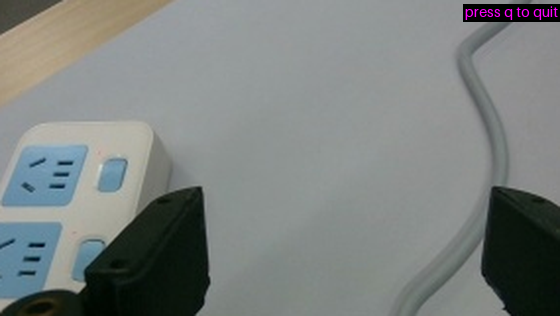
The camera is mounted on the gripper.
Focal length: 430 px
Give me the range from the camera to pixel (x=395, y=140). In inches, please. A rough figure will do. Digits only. 9
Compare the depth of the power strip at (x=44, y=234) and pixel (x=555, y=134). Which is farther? pixel (x=555, y=134)
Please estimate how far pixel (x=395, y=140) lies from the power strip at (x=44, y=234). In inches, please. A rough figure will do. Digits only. 7
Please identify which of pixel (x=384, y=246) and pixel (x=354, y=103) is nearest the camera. pixel (x=384, y=246)
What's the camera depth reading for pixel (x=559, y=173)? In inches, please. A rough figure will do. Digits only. 8
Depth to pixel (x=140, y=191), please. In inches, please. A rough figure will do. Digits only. 8
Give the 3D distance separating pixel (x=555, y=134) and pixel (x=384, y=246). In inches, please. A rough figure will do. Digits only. 5
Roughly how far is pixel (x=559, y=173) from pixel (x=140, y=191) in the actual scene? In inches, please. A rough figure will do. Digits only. 8
